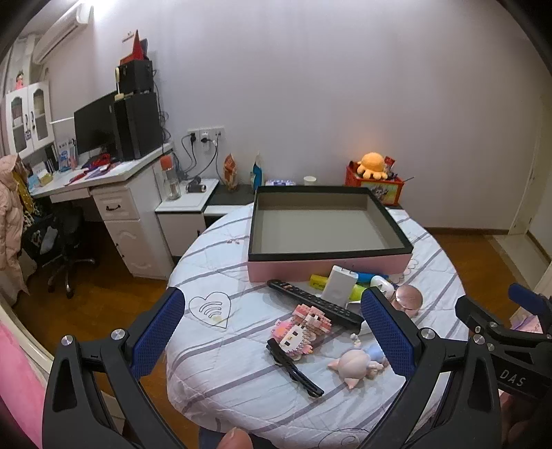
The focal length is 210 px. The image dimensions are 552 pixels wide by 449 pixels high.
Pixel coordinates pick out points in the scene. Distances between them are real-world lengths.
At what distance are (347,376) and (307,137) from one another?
1.260 m

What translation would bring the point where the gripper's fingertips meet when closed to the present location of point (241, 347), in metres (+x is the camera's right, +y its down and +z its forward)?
(-0.038, 0.122, 0.112)

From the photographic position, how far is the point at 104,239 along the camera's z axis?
1.576 meters

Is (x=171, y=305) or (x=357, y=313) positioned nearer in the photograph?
(x=171, y=305)

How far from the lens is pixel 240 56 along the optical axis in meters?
0.929

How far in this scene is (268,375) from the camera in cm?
21.1

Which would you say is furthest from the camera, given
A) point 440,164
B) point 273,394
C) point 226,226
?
point 440,164

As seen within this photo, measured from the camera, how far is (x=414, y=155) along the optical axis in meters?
1.199

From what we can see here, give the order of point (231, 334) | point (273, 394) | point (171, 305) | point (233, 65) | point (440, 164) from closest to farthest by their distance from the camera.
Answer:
point (171, 305), point (273, 394), point (231, 334), point (233, 65), point (440, 164)

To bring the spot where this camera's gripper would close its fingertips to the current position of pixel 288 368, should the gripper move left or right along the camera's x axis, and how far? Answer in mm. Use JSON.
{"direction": "right", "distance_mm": 21}

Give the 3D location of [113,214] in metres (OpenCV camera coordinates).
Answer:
(-0.854, -0.071, 0.925)

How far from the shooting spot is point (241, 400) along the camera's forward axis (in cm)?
18.5

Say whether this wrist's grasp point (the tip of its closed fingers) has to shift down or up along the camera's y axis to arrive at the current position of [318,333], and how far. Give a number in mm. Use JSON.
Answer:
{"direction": "down", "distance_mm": 97}

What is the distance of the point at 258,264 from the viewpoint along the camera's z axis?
1.040 ft

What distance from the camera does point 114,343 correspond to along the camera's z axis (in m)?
0.055

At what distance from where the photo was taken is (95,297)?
1.051m

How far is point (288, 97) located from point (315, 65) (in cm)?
26.6

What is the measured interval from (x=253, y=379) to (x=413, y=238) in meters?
0.437

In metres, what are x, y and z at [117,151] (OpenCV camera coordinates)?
(-0.968, -0.477, 1.020)

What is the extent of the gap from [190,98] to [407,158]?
1.500 metres

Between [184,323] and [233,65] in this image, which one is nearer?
[184,323]

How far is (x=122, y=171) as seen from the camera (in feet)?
2.720

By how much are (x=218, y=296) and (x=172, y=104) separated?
1314 mm

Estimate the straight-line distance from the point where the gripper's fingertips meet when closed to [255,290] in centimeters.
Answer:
20.6

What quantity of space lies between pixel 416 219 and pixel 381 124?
87.9cm

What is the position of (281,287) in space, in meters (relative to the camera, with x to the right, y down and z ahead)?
(0.015, 0.086, 0.299)

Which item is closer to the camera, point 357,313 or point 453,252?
point 357,313
